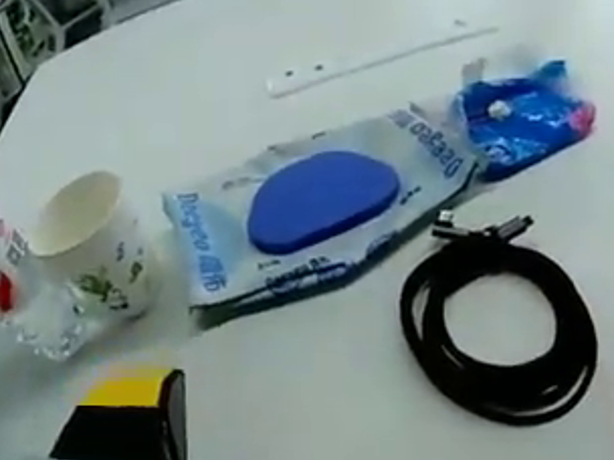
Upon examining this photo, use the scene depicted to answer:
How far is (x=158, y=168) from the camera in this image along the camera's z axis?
1.283 feet

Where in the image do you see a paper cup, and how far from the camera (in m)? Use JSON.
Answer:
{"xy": [95, 243], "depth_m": 0.224}

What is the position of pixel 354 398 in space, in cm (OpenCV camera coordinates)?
(2.2, 8.9, 21.2)

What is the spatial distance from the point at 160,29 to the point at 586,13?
0.73 metres

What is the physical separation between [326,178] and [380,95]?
0.452 ft

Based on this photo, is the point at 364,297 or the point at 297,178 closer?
the point at 364,297

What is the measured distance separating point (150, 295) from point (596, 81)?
452mm

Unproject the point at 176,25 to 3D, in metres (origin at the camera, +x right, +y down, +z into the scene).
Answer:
(-0.255, -0.364, 0.698)

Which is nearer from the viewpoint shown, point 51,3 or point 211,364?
point 211,364

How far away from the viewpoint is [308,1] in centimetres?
63.4

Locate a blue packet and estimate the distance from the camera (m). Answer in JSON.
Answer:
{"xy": [526, 116], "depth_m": 0.301}

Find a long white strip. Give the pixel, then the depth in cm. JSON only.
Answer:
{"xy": [378, 59], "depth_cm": 44.5}

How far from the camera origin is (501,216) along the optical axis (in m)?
0.27

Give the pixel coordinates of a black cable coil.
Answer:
(495, 325)

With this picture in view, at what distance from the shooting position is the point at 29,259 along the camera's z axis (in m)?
0.23

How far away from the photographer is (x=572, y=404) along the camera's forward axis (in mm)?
174

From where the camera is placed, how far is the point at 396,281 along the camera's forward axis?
254 mm

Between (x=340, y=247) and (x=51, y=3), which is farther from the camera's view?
(x=51, y=3)

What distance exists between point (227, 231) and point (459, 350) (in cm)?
17.2

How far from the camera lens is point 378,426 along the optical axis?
0.20 m

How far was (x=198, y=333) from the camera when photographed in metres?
0.26
